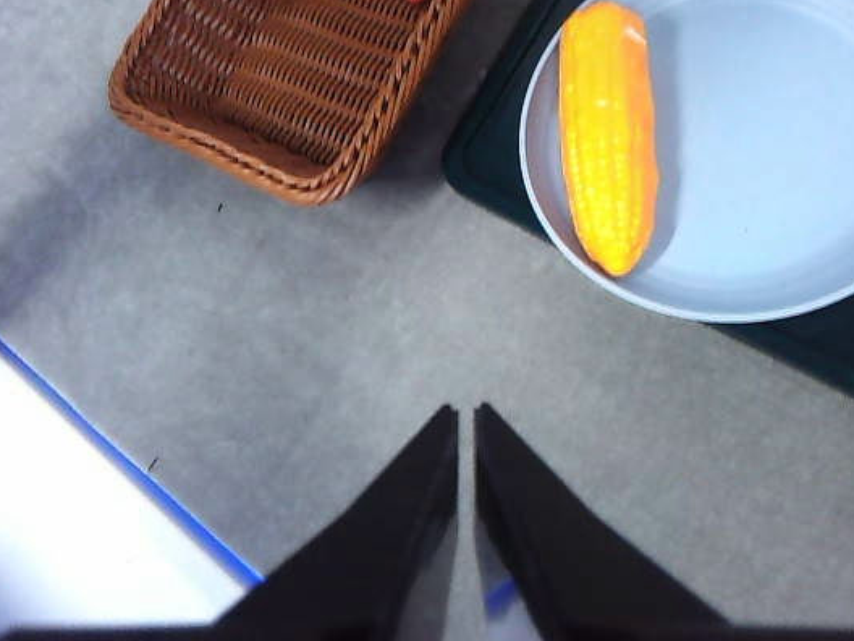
The bumpy orange-yellow corn located at [605, 99] lies at roughly 346 millimetres from the camera.
In the real world, the longest dimension of the bumpy orange-yellow corn located at [605, 99] is about 134 millimetres.
The bumpy orange-yellow corn located at [605, 99] has a width of 44 millimetres.
